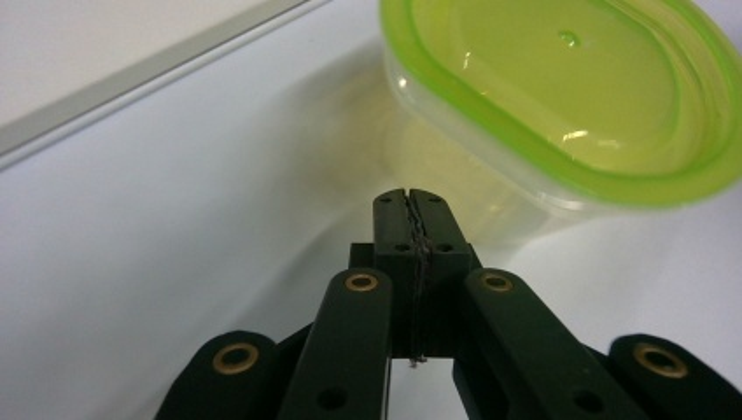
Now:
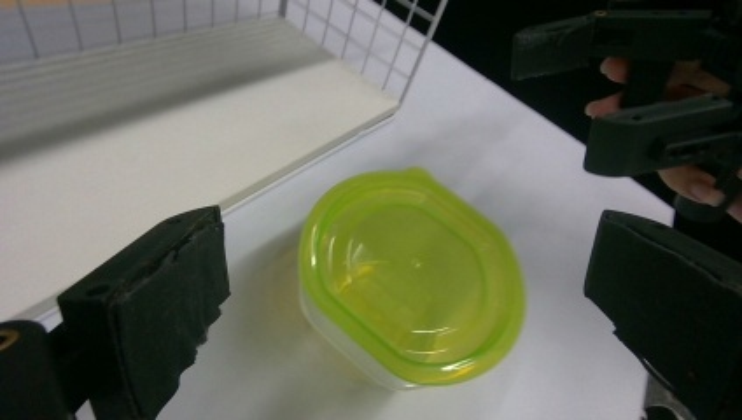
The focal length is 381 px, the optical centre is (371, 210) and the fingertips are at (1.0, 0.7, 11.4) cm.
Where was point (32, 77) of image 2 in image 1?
out of view
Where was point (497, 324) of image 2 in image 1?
[705, 142]
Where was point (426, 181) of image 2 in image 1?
out of view
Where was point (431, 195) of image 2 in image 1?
out of view
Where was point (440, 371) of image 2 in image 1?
[628, 188]
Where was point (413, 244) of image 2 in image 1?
[560, 18]
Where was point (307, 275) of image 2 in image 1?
[401, 49]
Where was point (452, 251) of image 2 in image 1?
[618, 32]
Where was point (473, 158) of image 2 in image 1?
out of view
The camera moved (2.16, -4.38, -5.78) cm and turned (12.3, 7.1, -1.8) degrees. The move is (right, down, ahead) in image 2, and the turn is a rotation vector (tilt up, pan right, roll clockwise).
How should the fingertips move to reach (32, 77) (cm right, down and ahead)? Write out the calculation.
Same point in image 1: out of view, so can't triangulate
Depth by eye ~ 22.5 cm
Right of the camera ~ -20.2 cm
Down from the camera ~ -7.9 cm
From the fingertips = (right, down, depth) - fingertips = (-20.2, -7.9, 22.5) - (1.0, 0.7, 11.4) = (-21.2, -8.6, 11.1) cm
Between the fingers? no
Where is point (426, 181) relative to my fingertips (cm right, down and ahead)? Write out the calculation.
Same point in image 1: out of view, so can't triangulate
Depth by eye ~ 20.5 cm
Right of the camera = (x - centre x) * depth / focal length = (426 - 371) * 20.5 / 381 = 3.0 cm
Down from the camera = (y - centre y) * depth / focal length = (181 - 210) * 20.5 / 381 = -1.6 cm
From the fingertips = (right, down, depth) - fingertips = (3.0, -1.6, 20.5) - (1.0, 0.7, 11.4) = (2.0, -2.3, 9.1) cm
Between the fingers? no
